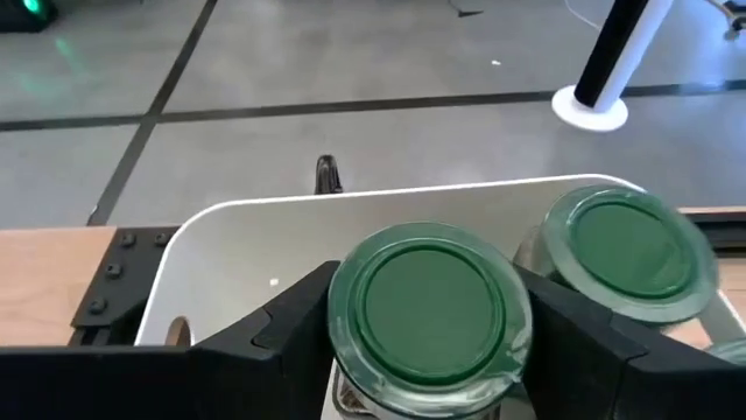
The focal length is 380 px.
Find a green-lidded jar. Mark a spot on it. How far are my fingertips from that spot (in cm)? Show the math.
Where the fingertips would meet: pixel (411, 279), depth ≈ 11.0 cm
Green-lidded jar: pixel (431, 308), depth ≈ 8.1 cm
Forward = object depth - fingertip depth = 8.1 - 11.0 = -2.9 cm
Right of the fingertips ≈ 0.2 cm
Down from the fingertips ≈ 0.1 cm
Total distance = sqrt(forward^2 + right^2 + down^2) = sqrt((-2.9)^2 + 0.2^2 + 0.1^2) = 2.9 cm
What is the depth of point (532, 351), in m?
0.083
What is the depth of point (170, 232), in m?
0.220
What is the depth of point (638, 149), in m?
1.440
